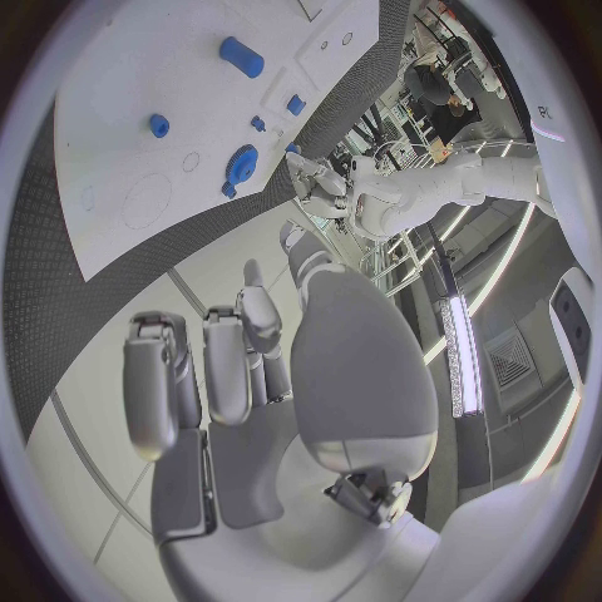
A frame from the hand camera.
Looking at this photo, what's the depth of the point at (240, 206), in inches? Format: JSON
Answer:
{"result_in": 14.9}
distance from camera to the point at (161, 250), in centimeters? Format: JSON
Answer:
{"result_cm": 22.2}
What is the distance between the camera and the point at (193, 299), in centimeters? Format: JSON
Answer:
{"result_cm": 89.2}
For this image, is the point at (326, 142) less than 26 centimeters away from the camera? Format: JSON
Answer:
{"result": false}
